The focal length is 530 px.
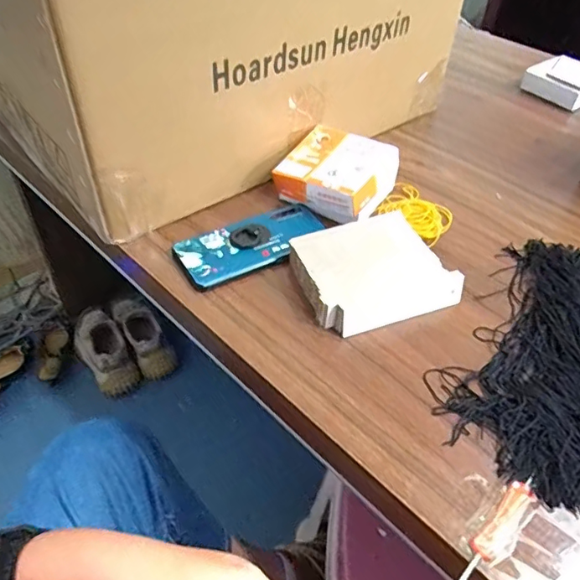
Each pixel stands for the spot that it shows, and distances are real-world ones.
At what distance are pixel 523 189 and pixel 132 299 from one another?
1001 mm

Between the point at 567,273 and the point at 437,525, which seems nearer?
the point at 437,525

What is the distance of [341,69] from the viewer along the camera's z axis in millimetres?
615

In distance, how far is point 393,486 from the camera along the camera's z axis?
15.34 inches

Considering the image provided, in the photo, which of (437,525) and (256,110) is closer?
(437,525)

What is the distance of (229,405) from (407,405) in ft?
2.966

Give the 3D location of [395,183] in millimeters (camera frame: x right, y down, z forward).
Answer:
(127, -128, 642)

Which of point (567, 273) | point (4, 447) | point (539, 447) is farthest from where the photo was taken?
point (4, 447)

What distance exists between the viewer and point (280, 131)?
60.9 cm

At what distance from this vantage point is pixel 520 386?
1.461 ft

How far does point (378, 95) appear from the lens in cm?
68.8

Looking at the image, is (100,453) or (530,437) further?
(100,453)

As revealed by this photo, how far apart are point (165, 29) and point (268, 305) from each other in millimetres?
255

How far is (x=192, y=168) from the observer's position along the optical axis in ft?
1.873

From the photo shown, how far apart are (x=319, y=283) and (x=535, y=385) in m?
0.201

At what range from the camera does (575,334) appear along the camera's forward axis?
476 mm

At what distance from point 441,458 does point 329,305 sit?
0.508 ft

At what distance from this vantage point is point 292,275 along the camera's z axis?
1.766ft

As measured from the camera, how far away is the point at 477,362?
0.466 m

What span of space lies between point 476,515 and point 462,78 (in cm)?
72.2

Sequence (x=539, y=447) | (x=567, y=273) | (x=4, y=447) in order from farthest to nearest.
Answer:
(x=4, y=447) > (x=567, y=273) > (x=539, y=447)

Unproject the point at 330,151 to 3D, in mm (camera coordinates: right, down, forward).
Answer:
(46, -157, 602)

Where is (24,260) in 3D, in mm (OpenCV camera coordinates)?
(-671, -75, 1345)
